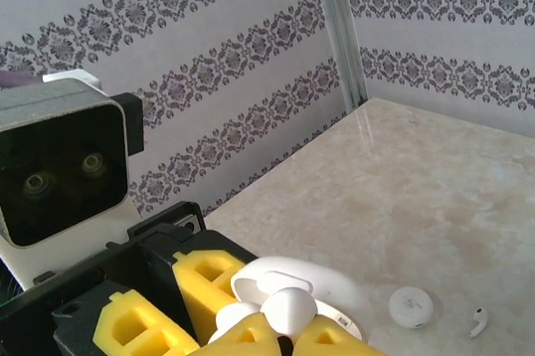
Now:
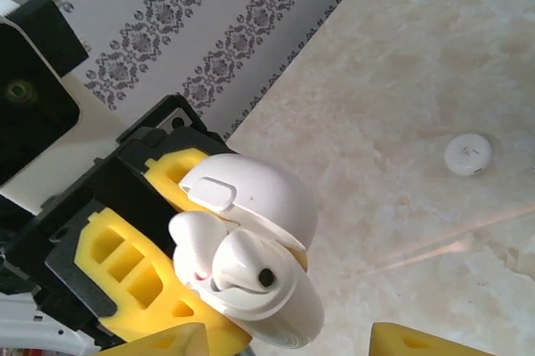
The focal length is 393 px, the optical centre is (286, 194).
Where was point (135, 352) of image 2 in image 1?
on the gripper
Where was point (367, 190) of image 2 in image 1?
hidden
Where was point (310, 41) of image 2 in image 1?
[275, 168]
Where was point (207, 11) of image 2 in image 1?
[187, 117]
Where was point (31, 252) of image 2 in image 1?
moved
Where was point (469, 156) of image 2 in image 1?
[413, 309]
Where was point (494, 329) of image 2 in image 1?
out of view
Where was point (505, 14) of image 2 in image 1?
[449, 189]
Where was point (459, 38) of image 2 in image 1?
[410, 199]
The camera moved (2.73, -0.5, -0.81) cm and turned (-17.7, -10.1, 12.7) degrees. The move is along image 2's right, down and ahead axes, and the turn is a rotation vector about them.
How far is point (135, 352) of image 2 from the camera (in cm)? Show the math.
In image 1: it moves with the camera, so can't triangulate
Estimated depth ≈ 7.5 cm
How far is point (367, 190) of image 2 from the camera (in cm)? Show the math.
In image 1: hidden, so can't triangulate
Estimated depth ≈ 50.4 cm
